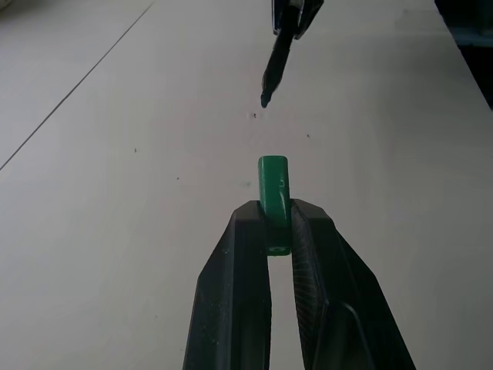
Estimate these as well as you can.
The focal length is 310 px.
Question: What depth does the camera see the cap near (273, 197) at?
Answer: That's 97mm.

